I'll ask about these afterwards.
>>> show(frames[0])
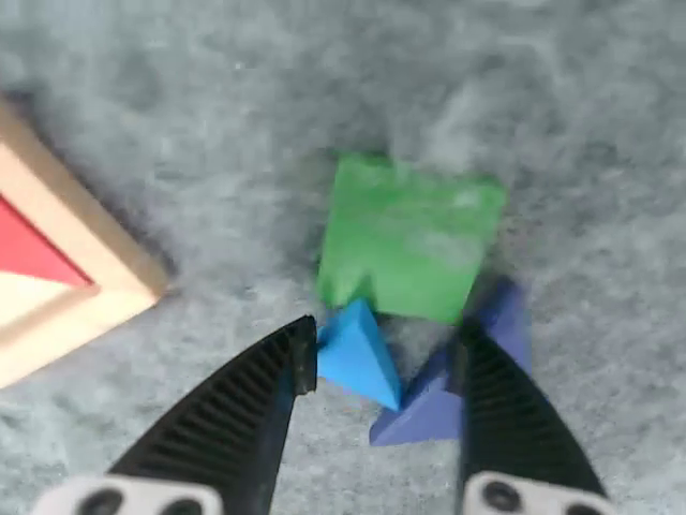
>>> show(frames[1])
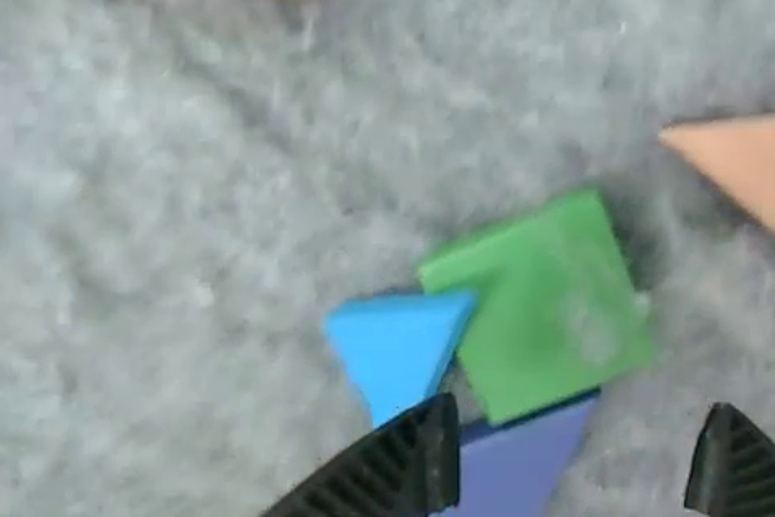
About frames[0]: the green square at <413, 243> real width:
38 mm
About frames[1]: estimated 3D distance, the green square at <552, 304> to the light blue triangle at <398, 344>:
30 mm
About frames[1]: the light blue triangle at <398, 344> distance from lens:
137 mm
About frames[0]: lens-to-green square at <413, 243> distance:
113 mm
